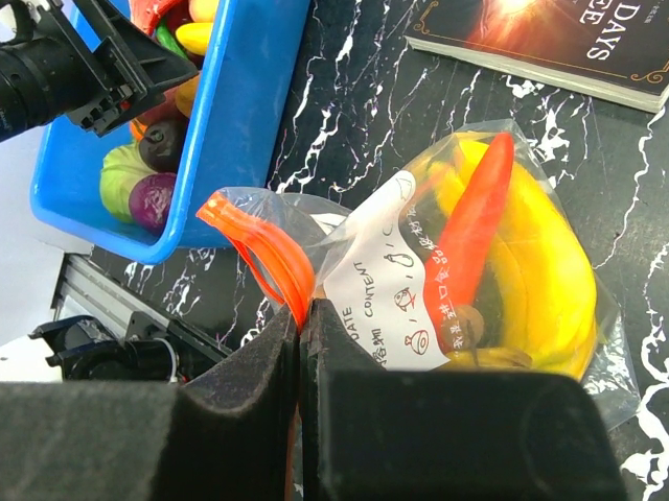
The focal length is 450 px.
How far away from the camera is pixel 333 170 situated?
1.481 ft

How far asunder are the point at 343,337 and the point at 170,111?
468 mm

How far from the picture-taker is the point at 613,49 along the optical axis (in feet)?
1.019

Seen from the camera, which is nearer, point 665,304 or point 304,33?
point 665,304

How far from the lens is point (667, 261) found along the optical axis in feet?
0.956

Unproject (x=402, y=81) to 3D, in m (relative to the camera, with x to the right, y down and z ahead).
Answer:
(0.063, -0.156, 0.420)

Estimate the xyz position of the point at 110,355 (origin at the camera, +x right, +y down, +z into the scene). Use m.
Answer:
(-0.225, 0.105, 0.448)

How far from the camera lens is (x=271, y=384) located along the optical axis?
8.0 cm

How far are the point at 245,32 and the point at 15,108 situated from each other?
0.651 feet

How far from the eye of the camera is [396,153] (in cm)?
41.4

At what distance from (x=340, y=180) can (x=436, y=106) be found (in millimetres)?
112

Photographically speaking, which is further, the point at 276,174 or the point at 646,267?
the point at 276,174

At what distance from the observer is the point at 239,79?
1.373 feet

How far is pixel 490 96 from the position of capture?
14.64 inches

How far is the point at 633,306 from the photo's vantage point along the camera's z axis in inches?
11.75

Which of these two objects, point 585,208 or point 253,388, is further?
point 585,208

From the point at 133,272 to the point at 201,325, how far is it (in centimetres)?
16.4
